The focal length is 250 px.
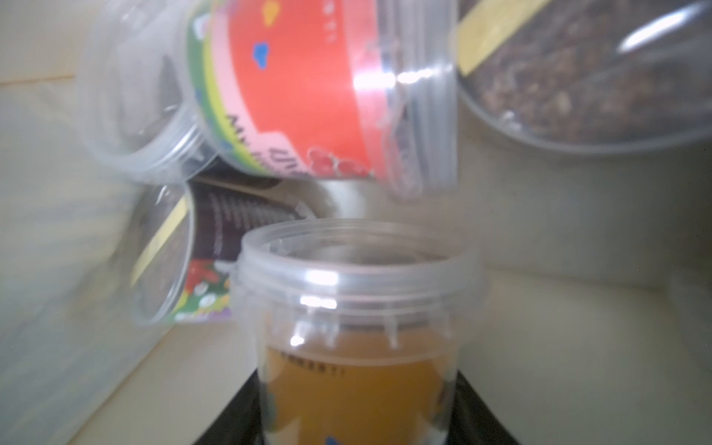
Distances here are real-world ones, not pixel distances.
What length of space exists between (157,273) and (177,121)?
5.2 centimetres

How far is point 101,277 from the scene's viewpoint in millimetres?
102

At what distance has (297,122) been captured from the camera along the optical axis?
0.054 m

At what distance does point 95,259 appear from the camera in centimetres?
9.9

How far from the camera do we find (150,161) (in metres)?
0.083

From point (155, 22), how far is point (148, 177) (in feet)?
0.149

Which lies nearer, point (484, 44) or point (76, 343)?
point (484, 44)

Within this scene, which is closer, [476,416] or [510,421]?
[476,416]

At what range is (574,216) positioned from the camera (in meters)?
0.090

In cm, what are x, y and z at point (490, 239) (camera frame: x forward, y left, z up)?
(10.3, -5.6, -0.7)

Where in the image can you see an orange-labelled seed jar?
[358, 293]

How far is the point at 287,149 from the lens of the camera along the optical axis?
0.197ft

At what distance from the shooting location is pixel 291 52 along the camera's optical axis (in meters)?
0.049

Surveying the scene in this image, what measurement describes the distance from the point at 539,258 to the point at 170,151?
0.134m

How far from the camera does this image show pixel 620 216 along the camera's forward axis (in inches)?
3.27

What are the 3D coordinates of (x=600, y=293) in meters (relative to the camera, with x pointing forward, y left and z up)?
(0.085, -0.084, -0.023)

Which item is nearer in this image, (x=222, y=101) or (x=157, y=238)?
(x=222, y=101)

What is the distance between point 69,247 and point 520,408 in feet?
0.581

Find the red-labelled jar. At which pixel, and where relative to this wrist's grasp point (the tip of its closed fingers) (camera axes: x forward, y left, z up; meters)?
[301, 88], offset (-0.045, 0.011, 0.076)
